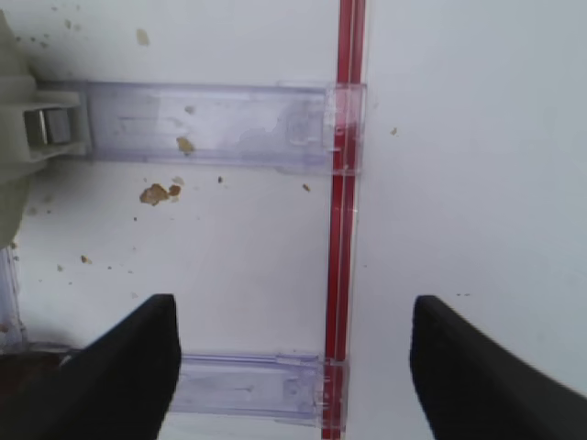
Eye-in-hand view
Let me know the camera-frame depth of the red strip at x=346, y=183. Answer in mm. 196 mm
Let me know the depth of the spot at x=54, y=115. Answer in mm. 171 mm
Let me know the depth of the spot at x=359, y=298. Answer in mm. 212 mm
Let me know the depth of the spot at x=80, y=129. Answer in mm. 186 mm
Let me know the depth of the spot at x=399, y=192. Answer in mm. 196 mm
